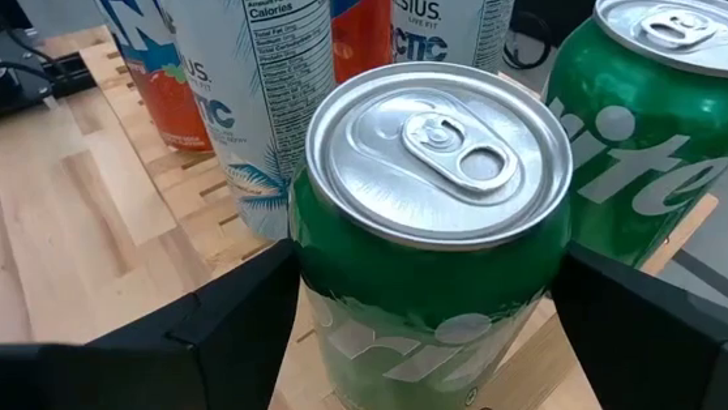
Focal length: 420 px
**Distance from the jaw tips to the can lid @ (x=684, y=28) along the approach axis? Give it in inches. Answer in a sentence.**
Along where the gripper points, the separation between its tips and the can lid @ (x=684, y=28) is 1.3 in.

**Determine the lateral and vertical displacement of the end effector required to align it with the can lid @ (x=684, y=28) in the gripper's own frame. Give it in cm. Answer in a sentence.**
The in-plane displacement from the gripper axis to the can lid @ (x=684, y=28) amounts to 7.5 cm right and 5.5 cm up.

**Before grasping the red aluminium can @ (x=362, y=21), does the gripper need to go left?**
Yes

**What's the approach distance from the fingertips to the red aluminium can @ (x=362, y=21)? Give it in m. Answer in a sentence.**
Moving straight along its axis, the tool tip reaches the level of the red aluminium can @ (x=362, y=21) after 0.177 m.

